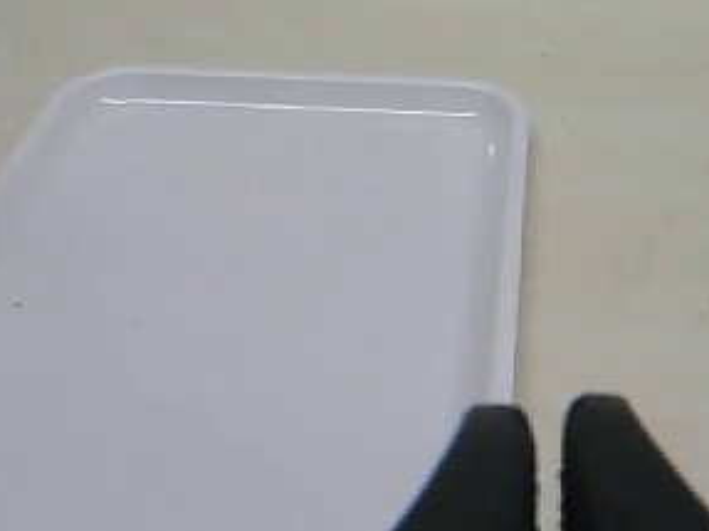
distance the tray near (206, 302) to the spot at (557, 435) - 13.5 centimeters
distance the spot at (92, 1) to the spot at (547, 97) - 24.2 centimeters
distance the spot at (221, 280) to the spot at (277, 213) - 4.3 centimeters
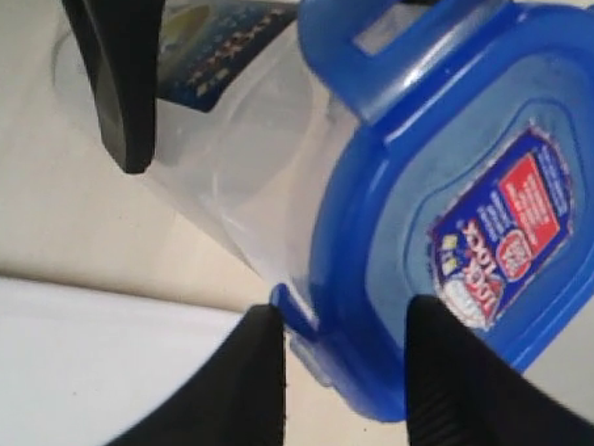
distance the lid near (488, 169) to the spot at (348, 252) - 3.2 centimeters
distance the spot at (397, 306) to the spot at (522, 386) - 3.4 centimeters
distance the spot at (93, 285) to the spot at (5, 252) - 3.9 centimeters
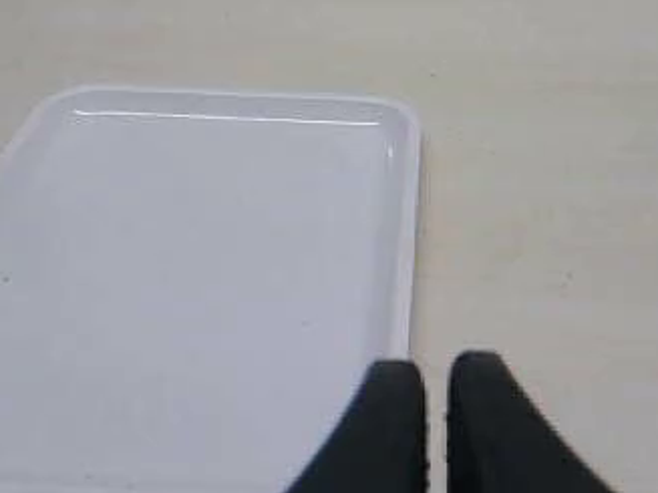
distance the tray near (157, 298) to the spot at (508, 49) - 29.7 centimeters
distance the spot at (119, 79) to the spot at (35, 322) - 20.7 centimeters
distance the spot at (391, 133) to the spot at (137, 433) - 22.4 centimeters
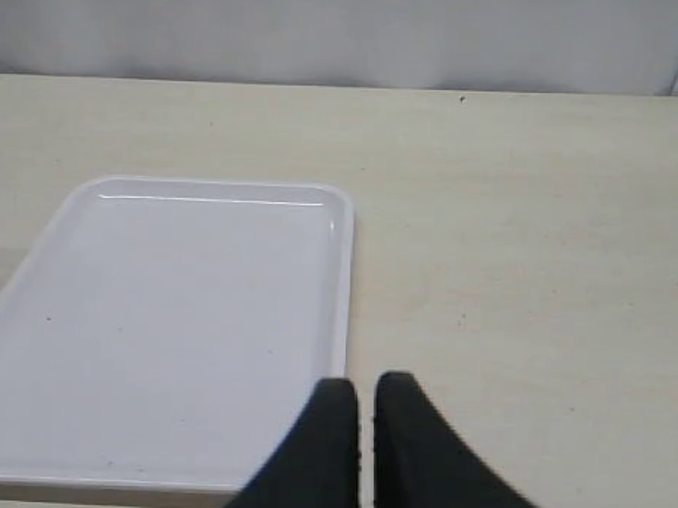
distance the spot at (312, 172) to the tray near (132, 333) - 22.2 centimeters
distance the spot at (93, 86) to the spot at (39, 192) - 20.7 centimeters
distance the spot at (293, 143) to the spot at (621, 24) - 32.7 centimeters
